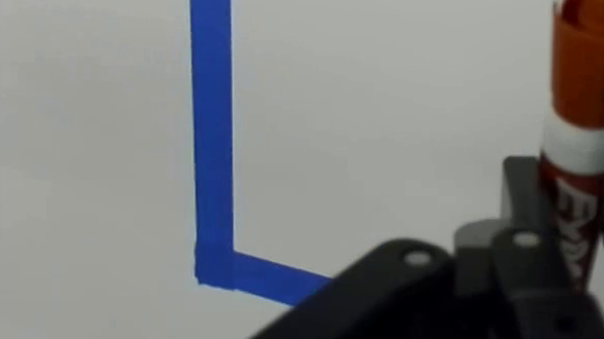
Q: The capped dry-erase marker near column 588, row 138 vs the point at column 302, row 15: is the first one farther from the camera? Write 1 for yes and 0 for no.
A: 0
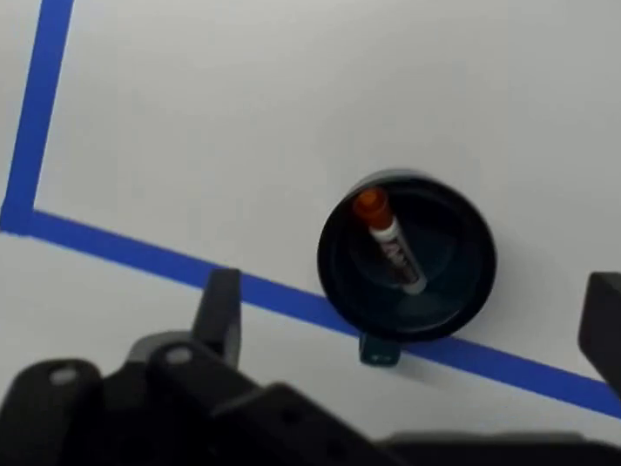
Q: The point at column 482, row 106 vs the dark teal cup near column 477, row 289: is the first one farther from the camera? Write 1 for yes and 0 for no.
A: 1
